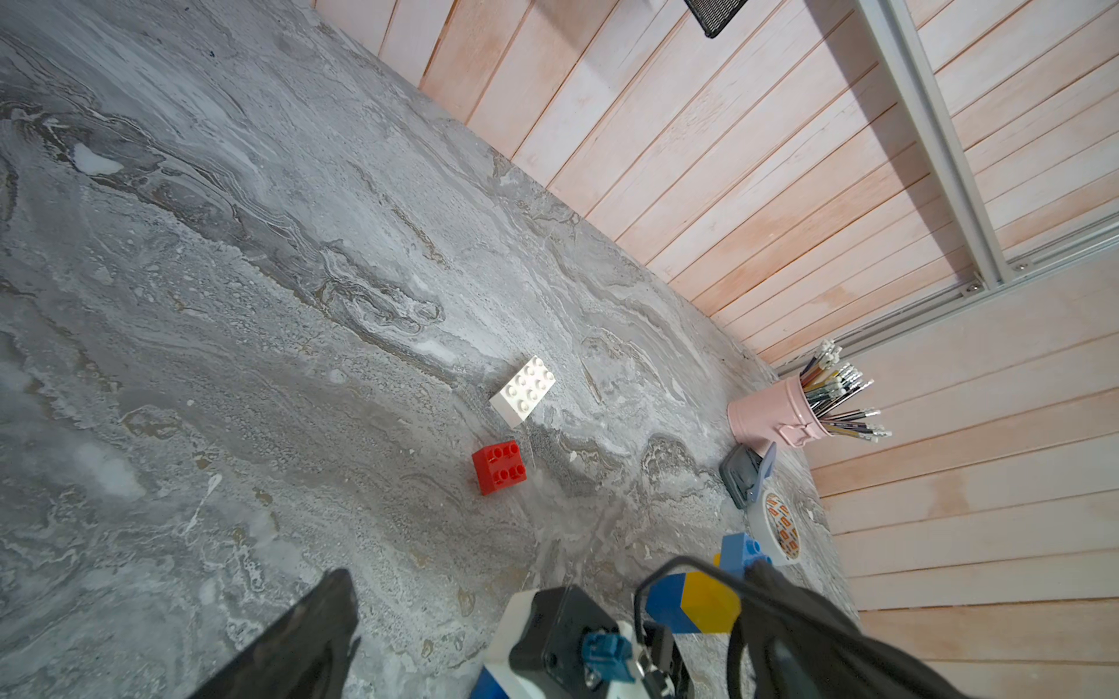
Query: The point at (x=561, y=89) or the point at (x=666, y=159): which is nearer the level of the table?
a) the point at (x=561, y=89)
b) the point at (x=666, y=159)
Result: a
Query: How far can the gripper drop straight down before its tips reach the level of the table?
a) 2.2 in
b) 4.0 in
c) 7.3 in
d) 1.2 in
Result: c
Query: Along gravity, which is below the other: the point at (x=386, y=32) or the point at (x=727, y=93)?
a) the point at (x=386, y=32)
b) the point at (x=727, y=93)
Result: a
